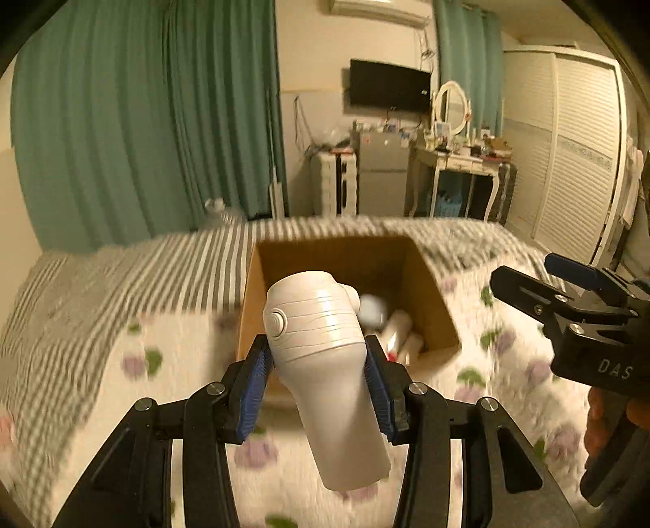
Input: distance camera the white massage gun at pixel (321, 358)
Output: About 3.6 inches.
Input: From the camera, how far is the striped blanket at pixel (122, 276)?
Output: About 15.6 inches.
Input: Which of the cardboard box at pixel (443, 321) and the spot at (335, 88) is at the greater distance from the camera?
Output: The spot at (335, 88).
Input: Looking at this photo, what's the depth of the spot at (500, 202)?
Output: About 68.6 inches.
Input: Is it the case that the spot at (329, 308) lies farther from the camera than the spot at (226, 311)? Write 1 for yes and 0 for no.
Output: 0
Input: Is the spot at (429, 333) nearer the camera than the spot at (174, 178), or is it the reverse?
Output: The spot at (429, 333).
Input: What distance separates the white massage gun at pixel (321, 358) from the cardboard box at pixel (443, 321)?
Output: About 8.0 inches.
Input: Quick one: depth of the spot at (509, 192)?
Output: About 66.1 inches.
